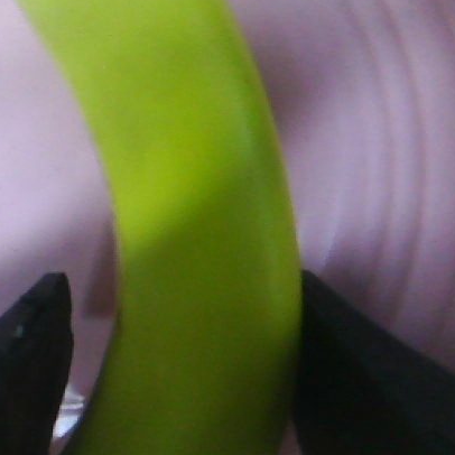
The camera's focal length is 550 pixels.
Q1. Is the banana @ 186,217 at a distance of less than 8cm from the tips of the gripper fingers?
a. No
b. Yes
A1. b. Yes

